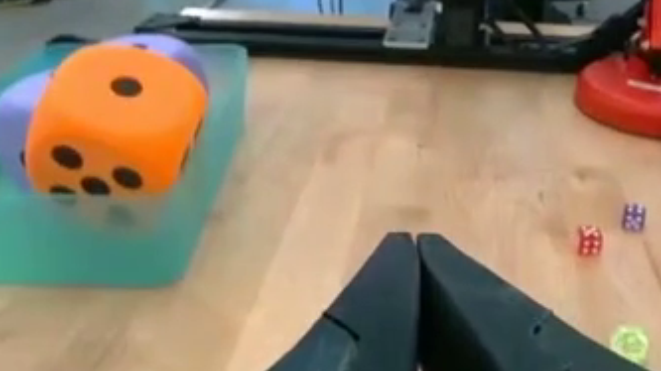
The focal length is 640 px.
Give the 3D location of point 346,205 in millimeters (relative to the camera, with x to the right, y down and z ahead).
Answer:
(12, 14, 458)

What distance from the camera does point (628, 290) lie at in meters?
0.371

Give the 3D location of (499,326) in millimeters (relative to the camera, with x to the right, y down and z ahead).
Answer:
(19, 16, 72)

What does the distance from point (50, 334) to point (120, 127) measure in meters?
0.120

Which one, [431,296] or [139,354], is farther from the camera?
[139,354]

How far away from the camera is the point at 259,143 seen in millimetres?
539

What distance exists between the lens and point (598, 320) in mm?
352

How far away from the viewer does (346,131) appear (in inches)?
21.78

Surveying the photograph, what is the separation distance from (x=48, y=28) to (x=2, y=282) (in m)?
3.236

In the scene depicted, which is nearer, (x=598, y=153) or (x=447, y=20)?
(x=598, y=153)

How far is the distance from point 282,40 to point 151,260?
0.404 m

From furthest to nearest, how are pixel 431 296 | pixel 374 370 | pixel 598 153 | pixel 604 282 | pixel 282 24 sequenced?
pixel 282 24 > pixel 598 153 > pixel 604 282 > pixel 431 296 > pixel 374 370

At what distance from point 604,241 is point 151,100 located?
0.294 metres

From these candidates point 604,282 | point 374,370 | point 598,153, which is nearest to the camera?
point 374,370

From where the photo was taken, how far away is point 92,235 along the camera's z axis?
36.1 cm

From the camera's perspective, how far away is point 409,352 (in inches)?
2.68

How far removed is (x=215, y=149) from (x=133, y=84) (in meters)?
0.107

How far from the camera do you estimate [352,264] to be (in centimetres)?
40.0

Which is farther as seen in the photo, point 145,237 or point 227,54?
point 227,54

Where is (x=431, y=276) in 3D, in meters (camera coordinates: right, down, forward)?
(0.014, 0.012, 0.089)

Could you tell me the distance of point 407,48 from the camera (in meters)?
0.682

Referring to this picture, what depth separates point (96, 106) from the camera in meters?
0.334

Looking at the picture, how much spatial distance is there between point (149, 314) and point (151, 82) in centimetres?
12.9
